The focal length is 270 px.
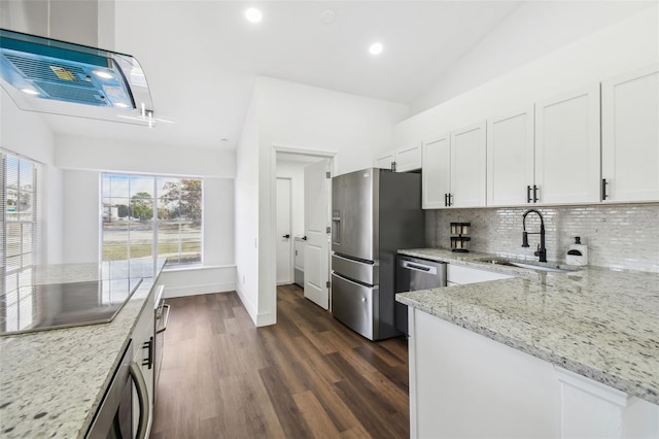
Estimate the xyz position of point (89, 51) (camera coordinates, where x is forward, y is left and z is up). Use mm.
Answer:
(1021, 894, 626)

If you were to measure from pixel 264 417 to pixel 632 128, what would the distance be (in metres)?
2.89

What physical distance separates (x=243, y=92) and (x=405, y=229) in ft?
8.45

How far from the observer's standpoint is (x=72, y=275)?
1.52 meters

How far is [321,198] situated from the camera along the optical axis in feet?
12.7

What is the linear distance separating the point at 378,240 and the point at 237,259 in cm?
294

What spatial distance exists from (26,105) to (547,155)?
127 inches

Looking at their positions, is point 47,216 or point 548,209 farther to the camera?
point 47,216

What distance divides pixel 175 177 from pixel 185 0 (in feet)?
10.6

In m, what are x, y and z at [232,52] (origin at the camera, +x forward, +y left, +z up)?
(2.76, 0.98, 1.68)

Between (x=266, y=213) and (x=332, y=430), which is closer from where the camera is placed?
(x=332, y=430)

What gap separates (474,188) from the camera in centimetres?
259

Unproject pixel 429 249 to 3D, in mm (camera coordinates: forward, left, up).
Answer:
(2945, -1077, -326)

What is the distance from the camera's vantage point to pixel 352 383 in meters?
2.10

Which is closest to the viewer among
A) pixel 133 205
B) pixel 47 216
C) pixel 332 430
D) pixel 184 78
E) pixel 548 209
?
pixel 332 430

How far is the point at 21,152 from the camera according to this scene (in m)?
3.09

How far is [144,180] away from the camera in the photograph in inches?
183

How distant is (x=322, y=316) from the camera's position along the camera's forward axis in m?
3.52

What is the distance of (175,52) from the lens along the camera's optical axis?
2.67m

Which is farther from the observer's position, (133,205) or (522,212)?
(133,205)

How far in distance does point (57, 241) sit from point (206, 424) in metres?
3.98

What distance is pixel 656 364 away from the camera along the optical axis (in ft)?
1.93

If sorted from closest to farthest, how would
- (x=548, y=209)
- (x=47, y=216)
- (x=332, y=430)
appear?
1. (x=332, y=430)
2. (x=548, y=209)
3. (x=47, y=216)
